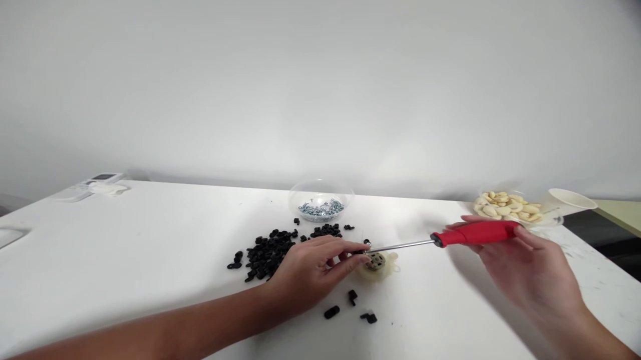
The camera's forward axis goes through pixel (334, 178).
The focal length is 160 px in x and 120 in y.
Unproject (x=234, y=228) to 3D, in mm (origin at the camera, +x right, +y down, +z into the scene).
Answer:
(-198, 131, 312)

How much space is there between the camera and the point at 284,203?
375 millimetres

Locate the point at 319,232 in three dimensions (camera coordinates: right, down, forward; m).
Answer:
(-0.029, 0.143, 0.312)

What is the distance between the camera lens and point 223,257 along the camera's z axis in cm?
26.5

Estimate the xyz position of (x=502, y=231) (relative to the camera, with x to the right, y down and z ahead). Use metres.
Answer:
(0.223, 0.094, 0.208)

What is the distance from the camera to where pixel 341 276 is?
0.198m

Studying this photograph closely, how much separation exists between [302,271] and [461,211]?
0.402 m

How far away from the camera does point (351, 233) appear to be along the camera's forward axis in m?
0.320

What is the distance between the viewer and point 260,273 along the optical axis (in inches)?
9.77

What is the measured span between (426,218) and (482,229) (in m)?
0.147

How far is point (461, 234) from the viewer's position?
21.4cm

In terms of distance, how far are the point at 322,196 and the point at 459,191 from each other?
44.5 cm

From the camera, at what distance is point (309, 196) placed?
39.9 centimetres

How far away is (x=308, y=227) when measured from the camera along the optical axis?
1.053 feet

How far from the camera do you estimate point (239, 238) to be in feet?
0.966
